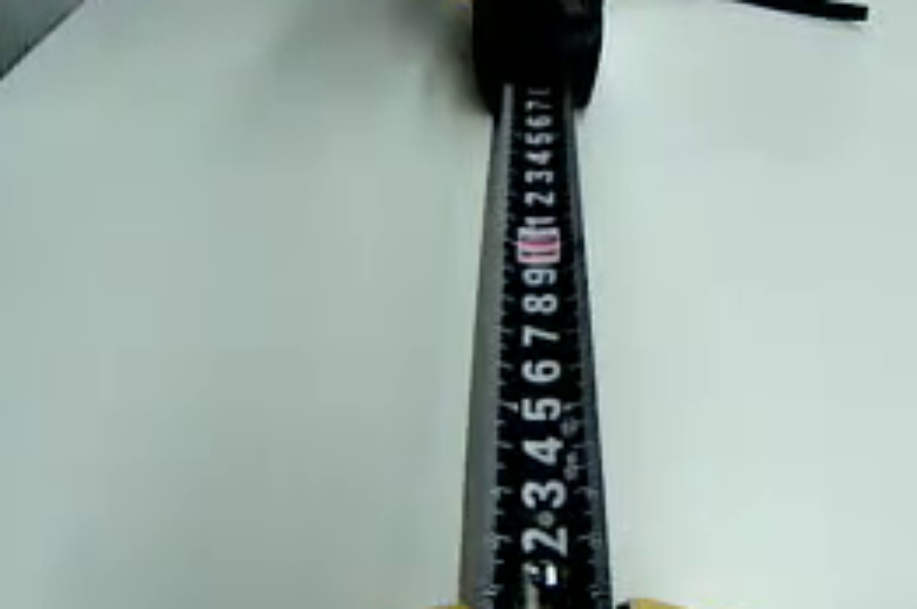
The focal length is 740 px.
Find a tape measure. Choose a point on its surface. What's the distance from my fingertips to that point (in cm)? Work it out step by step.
Where the fingertips would meet: at (581, 599), depth ~ 12.5 cm
Tape measure: at (540, 600), depth ~ 11.5 cm
Forward = object depth - fingertip depth = 11.5 - 12.5 = -1.0 cm
Right of the fingertips ~ -0.7 cm
Down from the fingertips ~ -0.5 cm
Distance = sqrt(forward**2 + right**2 + down**2) = sqrt((-1.0)**2 + (-0.7)**2 + (-0.5)**2) = 1.3 cm
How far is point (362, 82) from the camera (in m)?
0.276
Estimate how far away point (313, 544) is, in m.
0.141
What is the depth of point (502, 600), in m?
0.114
